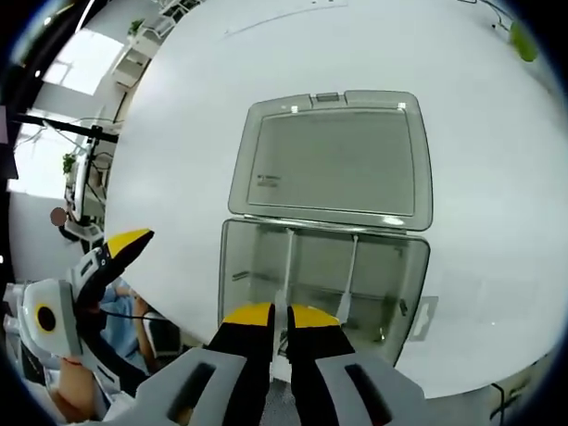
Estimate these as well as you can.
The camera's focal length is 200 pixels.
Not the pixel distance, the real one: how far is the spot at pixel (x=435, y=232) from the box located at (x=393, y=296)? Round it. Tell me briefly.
Estimated: 3 inches.

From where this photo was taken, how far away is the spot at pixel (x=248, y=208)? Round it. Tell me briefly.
Looks like 7 inches.

